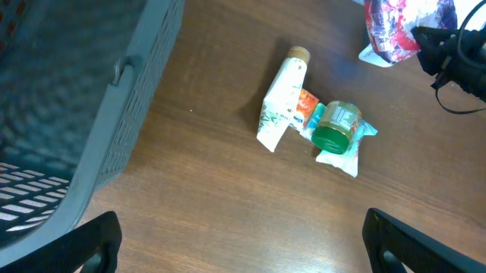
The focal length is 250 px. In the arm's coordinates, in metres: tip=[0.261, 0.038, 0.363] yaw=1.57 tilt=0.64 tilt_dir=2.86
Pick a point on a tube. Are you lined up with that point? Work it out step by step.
Tube: at (282, 99)
Spot straight below the gripper: (201, 185)
Offset right in the image: about 0.146 m
Offset up in the image: about 0.164 m
Image right, in the arm's axes = (cos(yaw), sin(yaw)) = (cos(1.57), sin(1.57)) = (0.001, 1.000)
Image up, in the arm's axes = (-sin(yaw), cos(yaw)) = (-1.000, 0.001)
Move = offset right * image right + offset up * image up = 0.146 * (0.001, 1.000) + 0.164 * (-1.000, 0.001) = (-0.164, 0.146) m
Target = tip + move = (0.261, 0.038) + (-0.164, 0.146) = (0.097, 0.184) m
Length of the move = sqrt((-0.164)^2 + 0.146^2) = 0.220 m
Lined up (within 0.02 m)? 0.220 >= 0.02, so no
